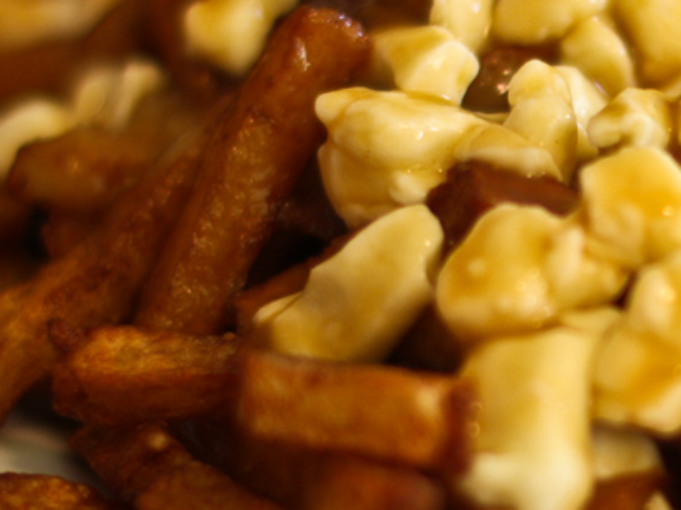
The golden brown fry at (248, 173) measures 1.7 cm across.
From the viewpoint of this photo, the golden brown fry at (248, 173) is 39.1 cm away.
